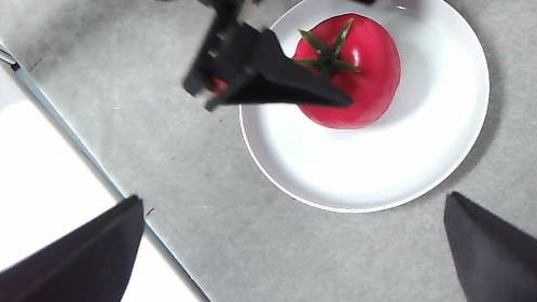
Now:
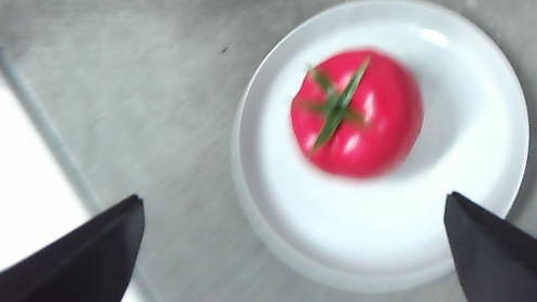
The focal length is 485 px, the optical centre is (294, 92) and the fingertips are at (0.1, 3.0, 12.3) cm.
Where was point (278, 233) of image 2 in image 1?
[284, 187]
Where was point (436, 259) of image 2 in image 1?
[419, 189]
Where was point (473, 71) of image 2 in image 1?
[439, 35]
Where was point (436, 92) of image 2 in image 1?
[409, 56]
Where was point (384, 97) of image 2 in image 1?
[368, 47]
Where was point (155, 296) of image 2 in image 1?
[175, 256]
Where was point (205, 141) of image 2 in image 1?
[212, 119]
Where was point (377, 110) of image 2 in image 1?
[363, 56]
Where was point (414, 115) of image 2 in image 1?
[393, 66]
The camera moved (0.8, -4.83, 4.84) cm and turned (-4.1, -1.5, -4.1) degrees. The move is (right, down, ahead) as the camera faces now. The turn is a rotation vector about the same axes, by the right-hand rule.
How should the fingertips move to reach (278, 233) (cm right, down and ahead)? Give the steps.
In image 1: (284, 187)
Lens distortion: small
Corrected for the turn = (284, 187) rotated by (4.1, 1.5, 4.1) degrees = (291, 151)
Shift in y = 151 - 233 = -82 px
Pixels from centre = 151 - 92 = 59 px
Depth = (focal length * move down - pixels from centre * move ahead) / shift = (485 * (-4.83) - 59 * 4.84) / (-82) = (-2342.55 - 285.56) / (-82) = -2628.11 / (-82) = 32.1 cm
Right of the camera = (x - centre x) * depth / focal length = (278 - 294) * 32.1 / 485 = -1.1 cm
Down from the camera = (y - centre y) * depth / focal length = (233 - 92) * 32.1 / 485 = 9.3 cm
From the fingertips = (right, down, depth) - fingertips = (-1.1, 9.3, 32.1) - (0.1, 3.0, 12.3) = (-1.2, 6.3, 19.8) cm
Between the fingers? no
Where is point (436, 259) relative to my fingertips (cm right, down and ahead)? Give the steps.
In image 1: (419, 189)
Lens distortion: small
Corrected for the turn = (419, 189) rotated by (4.1, 1.5, 4.1) degrees = (425, 163)
Shift in y = 163 - 259 = -96 px
Pixels from centre = 163 - 92 = 71 px
Depth = (focal length * move down - pixels from centre * move ahead) / shift = (485 * (-4.83) - 71 * 4.84) / (-96) = (-2342.55 - 343.64) / (-96) = -2686.19 / (-96) = 28.0 cm
Right of the camera = (x - centre x) * depth / focal length = (436 - 294) * 28.0 / 485 = 8.2 cm
Down from the camera = (y - centre y) * depth / focal length = (259 - 92) * 28.0 / 485 = 9.6 cm
From the fingertips = (right, down, depth) - fingertips = (8.2, 9.6, 28.0) - (0.1, 3.0, 12.3) = (8.1, 6.6, 15.7) cm
Between the fingers? no
